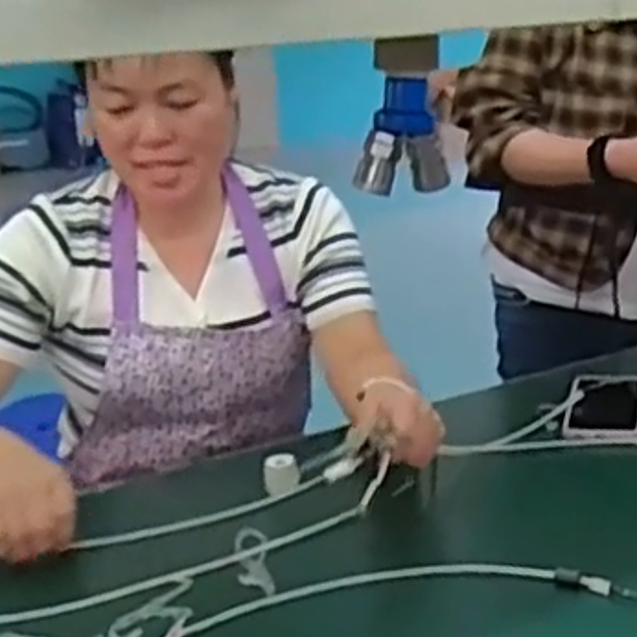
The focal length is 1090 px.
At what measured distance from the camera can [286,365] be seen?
50.61 inches

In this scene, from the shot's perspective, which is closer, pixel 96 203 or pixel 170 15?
pixel 170 15

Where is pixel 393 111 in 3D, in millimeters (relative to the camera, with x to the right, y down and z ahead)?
(43, -118, 622)

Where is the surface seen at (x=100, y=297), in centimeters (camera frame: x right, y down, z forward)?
(-23.9, -2.3, 123.0)

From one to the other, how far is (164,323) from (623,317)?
0.628 meters

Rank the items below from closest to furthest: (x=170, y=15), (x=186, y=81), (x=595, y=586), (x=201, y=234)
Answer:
(x=170, y=15), (x=595, y=586), (x=186, y=81), (x=201, y=234)

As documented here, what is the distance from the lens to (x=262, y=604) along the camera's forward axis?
2.834ft

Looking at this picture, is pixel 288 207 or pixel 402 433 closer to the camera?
pixel 402 433

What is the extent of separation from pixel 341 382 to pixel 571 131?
17.36 inches

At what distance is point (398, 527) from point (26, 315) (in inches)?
18.29

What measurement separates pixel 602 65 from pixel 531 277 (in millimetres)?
346

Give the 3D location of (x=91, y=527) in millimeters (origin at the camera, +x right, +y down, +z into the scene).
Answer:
(-221, 204, 1089)

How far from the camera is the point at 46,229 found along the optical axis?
3.971 feet

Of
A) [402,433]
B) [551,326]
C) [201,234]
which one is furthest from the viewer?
[551,326]

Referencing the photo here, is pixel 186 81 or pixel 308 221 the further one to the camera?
pixel 308 221

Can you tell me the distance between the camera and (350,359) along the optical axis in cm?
126.5

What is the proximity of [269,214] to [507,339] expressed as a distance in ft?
1.622

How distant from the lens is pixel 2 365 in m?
1.201

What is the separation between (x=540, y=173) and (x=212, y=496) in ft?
1.909

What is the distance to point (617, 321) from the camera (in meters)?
1.460

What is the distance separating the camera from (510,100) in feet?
4.536

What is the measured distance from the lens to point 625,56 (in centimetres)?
135.6

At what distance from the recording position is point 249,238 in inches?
50.00
